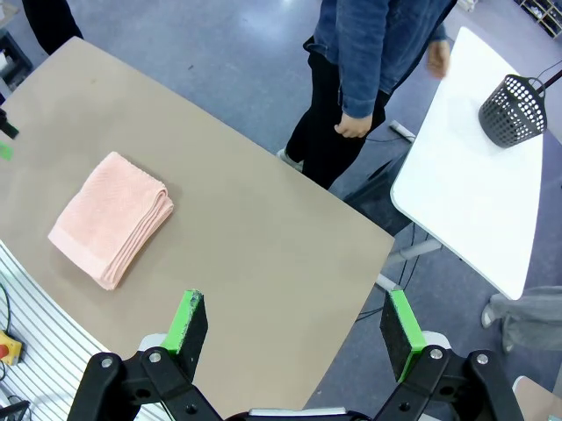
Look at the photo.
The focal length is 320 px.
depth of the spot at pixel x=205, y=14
The spot at pixel x=205, y=14 sits about 2.043 m away.
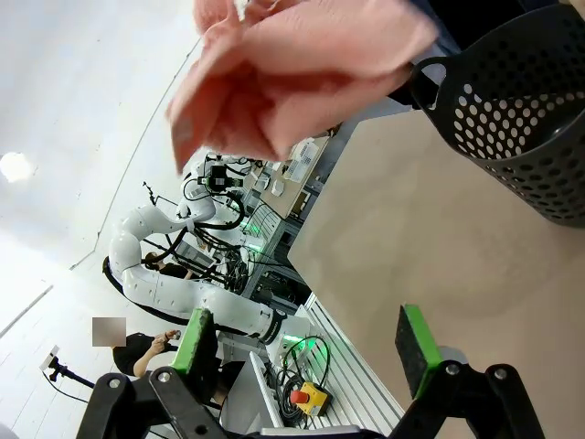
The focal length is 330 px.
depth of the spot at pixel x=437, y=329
The spot at pixel x=437, y=329 sits about 0.480 m away.
